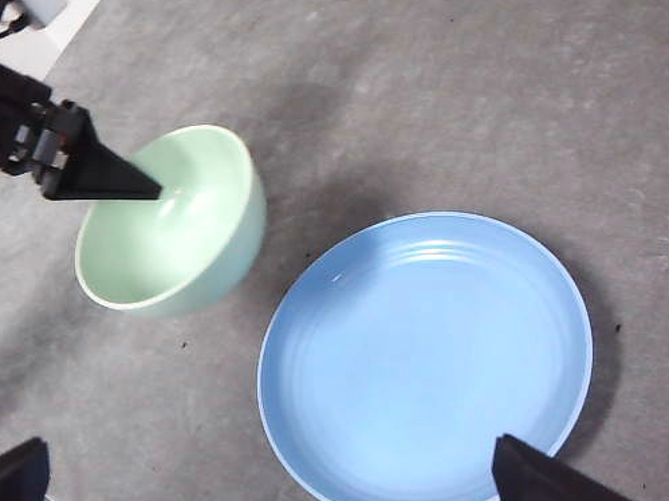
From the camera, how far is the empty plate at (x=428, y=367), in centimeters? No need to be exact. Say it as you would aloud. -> thirty-seven centimetres
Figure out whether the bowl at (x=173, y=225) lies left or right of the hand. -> left
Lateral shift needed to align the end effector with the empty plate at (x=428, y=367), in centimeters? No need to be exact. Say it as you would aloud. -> right ten centimetres
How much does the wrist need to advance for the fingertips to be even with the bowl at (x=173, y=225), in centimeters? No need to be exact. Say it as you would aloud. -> thirty-three centimetres
